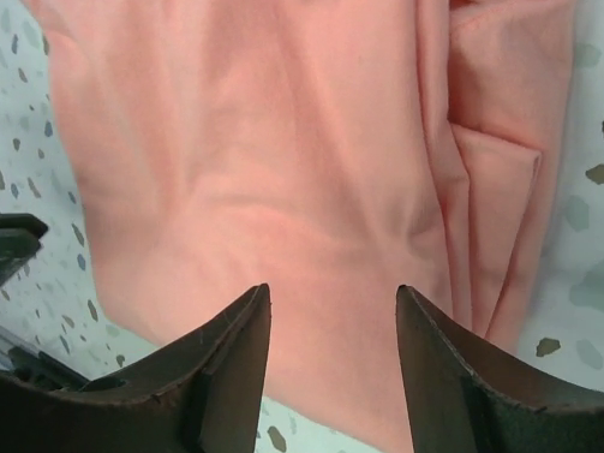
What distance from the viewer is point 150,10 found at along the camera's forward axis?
7.05 inches

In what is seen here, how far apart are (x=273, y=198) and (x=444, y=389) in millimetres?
122

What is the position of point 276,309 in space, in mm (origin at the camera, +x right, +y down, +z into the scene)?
(-11, 36, 204)

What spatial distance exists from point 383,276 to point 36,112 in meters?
0.294

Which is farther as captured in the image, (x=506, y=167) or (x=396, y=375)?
(x=396, y=375)

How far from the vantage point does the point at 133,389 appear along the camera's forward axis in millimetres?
69

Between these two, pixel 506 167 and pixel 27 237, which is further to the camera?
pixel 27 237

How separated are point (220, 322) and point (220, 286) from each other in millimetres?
121

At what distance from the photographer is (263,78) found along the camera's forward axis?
167 mm

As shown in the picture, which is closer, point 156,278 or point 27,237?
point 27,237

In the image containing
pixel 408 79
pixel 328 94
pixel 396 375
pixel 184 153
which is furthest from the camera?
pixel 184 153

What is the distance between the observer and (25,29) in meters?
0.316

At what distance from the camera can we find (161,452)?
6.0 cm

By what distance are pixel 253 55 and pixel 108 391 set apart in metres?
0.126

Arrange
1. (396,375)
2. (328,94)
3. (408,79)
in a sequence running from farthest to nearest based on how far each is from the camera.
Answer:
(396,375)
(328,94)
(408,79)

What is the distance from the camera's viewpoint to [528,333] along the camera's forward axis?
0.163 metres

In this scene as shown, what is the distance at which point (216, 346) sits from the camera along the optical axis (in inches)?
3.71

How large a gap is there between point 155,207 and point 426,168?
6.18 inches

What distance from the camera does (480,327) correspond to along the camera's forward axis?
0.528ft

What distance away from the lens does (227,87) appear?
0.172m

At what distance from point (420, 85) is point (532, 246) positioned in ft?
0.206

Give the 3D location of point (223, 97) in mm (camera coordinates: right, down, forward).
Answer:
(-28, -47, 175)

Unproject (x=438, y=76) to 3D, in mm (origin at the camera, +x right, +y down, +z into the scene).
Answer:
(38, -42, 131)
